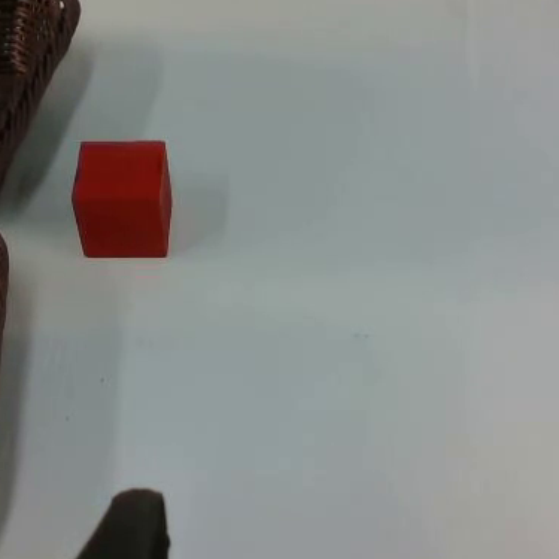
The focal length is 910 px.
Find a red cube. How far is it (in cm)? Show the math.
Location: (122, 181)
Edges: (122, 142), (122, 257)
Span in the image = 257 - 142 = 115 px
Actual span: about 6.6 cm
Depth = focal length * actual span / span in the image = 910 * 6.6 / 115 = 52.2 cm
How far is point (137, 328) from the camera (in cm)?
49.6
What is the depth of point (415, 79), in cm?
62.2
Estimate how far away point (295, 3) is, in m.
0.690
